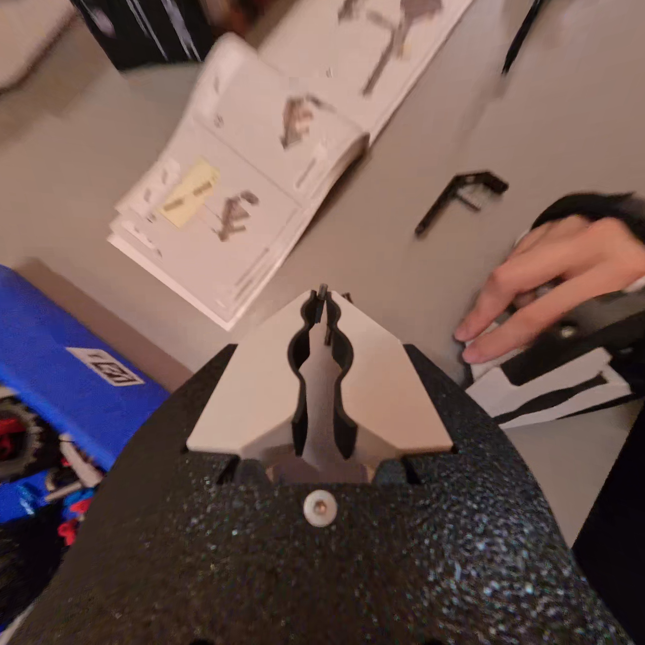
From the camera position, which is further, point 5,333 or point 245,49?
point 245,49

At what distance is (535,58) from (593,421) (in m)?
0.31

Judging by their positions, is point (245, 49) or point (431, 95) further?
point (431, 95)

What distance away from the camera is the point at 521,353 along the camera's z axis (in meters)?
0.14

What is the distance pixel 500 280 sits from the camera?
0.16 m

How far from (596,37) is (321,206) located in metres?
0.29

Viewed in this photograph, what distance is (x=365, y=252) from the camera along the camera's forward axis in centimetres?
21.9

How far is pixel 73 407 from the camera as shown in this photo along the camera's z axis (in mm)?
120

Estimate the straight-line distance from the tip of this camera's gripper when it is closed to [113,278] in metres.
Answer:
0.18

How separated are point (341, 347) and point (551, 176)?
25.5cm

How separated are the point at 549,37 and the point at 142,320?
1.387ft

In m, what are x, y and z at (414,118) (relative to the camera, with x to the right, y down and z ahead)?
(0.078, -0.174, 0.231)

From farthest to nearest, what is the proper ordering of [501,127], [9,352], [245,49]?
[501,127]
[245,49]
[9,352]

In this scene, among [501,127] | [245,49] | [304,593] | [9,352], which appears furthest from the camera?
[501,127]

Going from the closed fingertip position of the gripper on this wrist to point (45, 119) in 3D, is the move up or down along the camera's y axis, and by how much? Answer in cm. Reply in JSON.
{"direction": "up", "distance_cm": 16.0}

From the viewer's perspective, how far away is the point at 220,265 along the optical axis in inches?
8.57

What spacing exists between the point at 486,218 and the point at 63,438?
35.1 cm

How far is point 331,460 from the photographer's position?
20.1 centimetres

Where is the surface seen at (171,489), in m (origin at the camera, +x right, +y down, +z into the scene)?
(-0.031, 0.035, 0.056)

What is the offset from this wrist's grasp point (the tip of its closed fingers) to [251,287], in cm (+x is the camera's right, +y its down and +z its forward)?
(-5.7, -1.4, 6.3)

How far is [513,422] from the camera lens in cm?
16.9

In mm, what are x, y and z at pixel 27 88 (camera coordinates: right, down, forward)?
(-257, -204, 236)

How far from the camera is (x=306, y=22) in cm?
24.0

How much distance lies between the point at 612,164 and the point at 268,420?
335 millimetres

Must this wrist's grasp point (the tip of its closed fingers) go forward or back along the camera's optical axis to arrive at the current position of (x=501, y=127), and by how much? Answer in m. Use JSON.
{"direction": "forward", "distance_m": 0.076}

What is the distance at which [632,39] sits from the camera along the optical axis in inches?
9.30

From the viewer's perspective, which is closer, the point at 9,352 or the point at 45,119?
the point at 9,352
